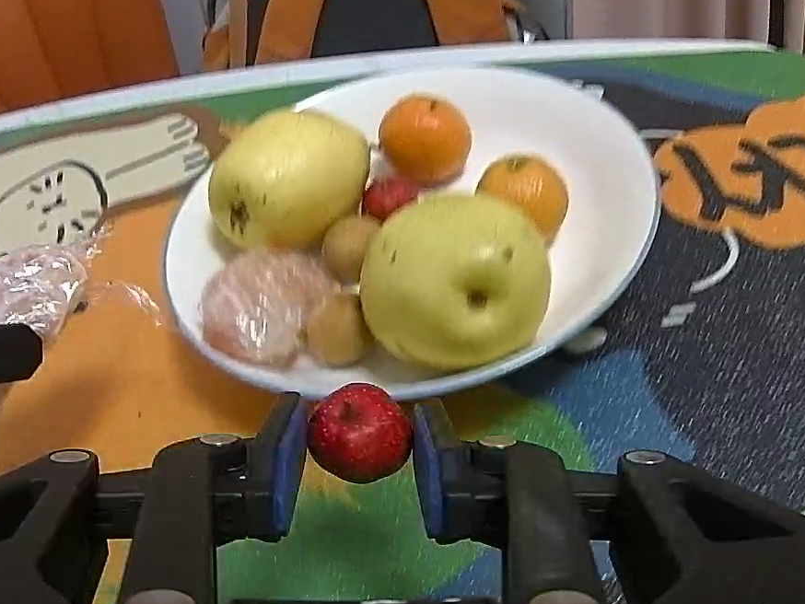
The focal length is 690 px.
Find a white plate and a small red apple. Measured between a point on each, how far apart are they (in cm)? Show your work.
White plate: pixel (600, 155), depth ~ 28.5 cm
Small red apple: pixel (358, 431), depth ~ 12.7 cm
Offset across the image ~ 12.8 cm
Depth offset = 28.5 - 12.7 = 15.8 cm
Straight-line distance = sqrt(offset across the image**2 + depth offset**2) = sqrt(12.8**2 + 15.8**2) = 20.3 cm
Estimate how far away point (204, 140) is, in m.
0.44
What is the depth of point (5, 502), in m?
0.08
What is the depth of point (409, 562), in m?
0.20
